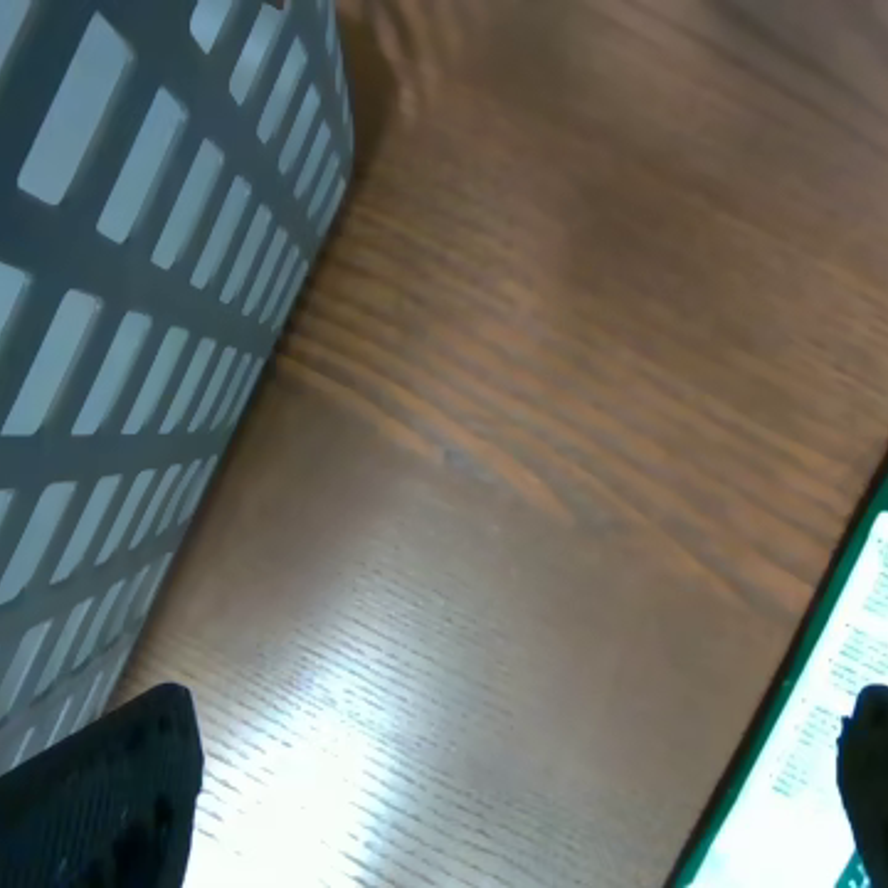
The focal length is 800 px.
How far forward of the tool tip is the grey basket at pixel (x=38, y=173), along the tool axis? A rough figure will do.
44 millimetres

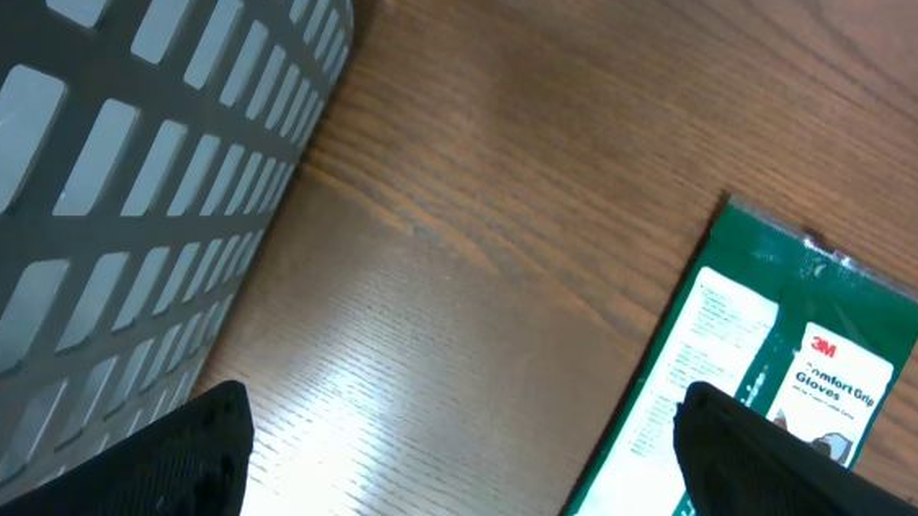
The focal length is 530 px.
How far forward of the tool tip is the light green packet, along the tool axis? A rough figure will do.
183 millimetres

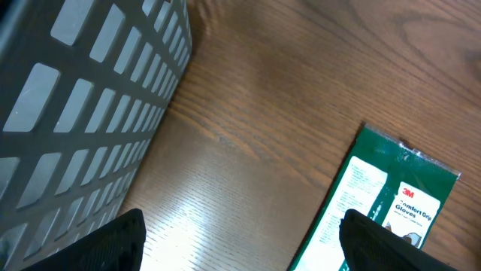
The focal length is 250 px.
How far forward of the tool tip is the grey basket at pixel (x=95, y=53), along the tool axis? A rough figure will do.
44 millimetres

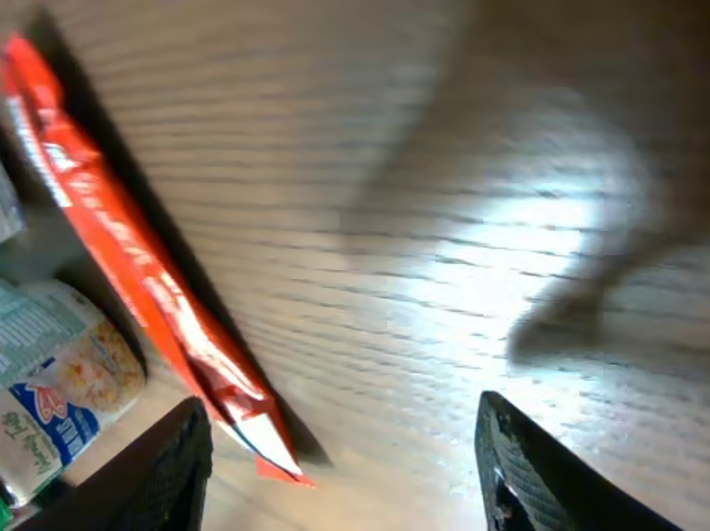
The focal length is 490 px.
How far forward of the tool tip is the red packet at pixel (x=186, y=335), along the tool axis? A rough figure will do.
50 millimetres

